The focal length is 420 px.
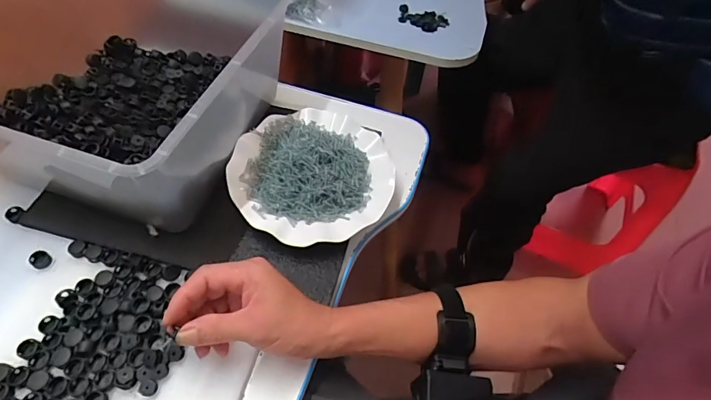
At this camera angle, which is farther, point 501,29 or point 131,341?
point 501,29

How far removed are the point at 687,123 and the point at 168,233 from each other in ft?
2.802

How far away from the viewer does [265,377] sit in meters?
0.388

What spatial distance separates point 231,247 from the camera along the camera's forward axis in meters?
0.445

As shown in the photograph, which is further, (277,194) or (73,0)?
(73,0)

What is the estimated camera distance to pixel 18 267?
0.423 m

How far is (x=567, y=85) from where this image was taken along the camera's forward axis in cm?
78.9

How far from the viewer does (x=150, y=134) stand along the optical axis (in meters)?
0.484

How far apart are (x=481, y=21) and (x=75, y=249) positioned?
23.31 inches

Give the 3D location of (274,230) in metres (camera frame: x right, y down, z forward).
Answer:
(-0.082, 0.031, 0.427)

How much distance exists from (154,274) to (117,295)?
0.120 ft

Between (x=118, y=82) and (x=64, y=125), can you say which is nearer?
(x=64, y=125)

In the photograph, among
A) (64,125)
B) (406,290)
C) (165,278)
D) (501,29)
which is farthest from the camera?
(406,290)

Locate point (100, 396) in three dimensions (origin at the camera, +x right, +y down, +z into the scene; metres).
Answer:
(-0.215, 0.166, 0.355)

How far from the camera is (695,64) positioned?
685mm

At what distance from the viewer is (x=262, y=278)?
0.355 m

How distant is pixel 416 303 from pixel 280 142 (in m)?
0.233

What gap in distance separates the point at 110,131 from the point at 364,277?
693 millimetres

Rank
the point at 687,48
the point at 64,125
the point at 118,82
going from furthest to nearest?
the point at 687,48 > the point at 118,82 > the point at 64,125

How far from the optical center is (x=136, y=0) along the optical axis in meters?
0.565

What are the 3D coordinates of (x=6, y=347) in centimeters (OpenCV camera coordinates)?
(-30.9, 13.0, 37.4)

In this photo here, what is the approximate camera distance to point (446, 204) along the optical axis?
1.334 metres

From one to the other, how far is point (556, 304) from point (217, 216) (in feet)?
1.139
